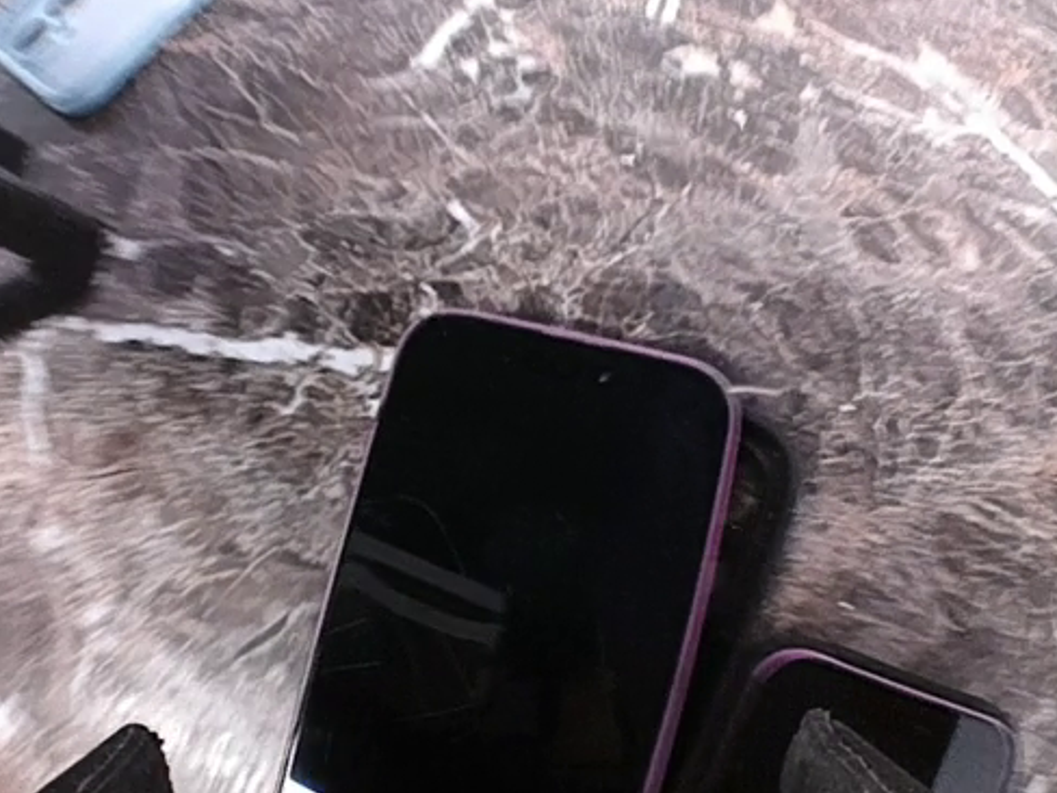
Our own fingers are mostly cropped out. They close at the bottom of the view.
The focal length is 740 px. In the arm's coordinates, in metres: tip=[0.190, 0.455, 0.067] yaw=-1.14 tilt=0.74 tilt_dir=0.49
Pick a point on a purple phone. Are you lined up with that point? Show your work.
Purple phone: at (520, 592)
Spot straight below the gripper: (497, 729)
Offset right in the picture: about 0.005 m
Offset up in the picture: about 0.028 m
Picture right, in the arm's axes = (cos(yaw), sin(yaw)) = (cos(-1.14), sin(-1.14)) = (0.418, -0.909)
Picture up, in the arm's axes = (-sin(yaw), cos(yaw)) = (0.909, 0.418)
Move = offset right * picture right + offset up * picture up = 0.005 * (0.418, -0.909) + 0.028 * (0.909, 0.418) = (0.028, 0.007) m
Target = tip + move = (0.190, 0.455) + (0.028, 0.007) = (0.218, 0.462) m
Length of the move = sqrt(0.028^2 + 0.007^2) = 0.029 m
Lined up (within 0.02 m)? 0.029 >= 0.02, so no
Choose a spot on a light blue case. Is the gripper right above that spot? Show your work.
Light blue case: at (81, 24)
Spot straight below the gripper: (497, 729)
Offset right in the picture: about -0.144 m
Offset up in the picture: about 0.215 m
Picture right, in the arm's axes = (cos(yaw), sin(yaw)) = (cos(-1.14), sin(-1.14)) = (0.418, -0.909)
Picture up, in the arm's axes = (-sin(yaw), cos(yaw)) = (0.909, 0.418)
Move = offset right * picture right + offset up * picture up = -0.144 * (0.418, -0.909) + 0.215 * (0.909, 0.418) = (0.135, 0.221) m
Target = tip + move = (0.190, 0.455) + (0.135, 0.221) = (0.325, 0.676) m
Length of the move = sqrt(0.135^2 + 0.221^2) = 0.259 m
Lined up (within 0.02 m)? 0.259 >= 0.02, so no
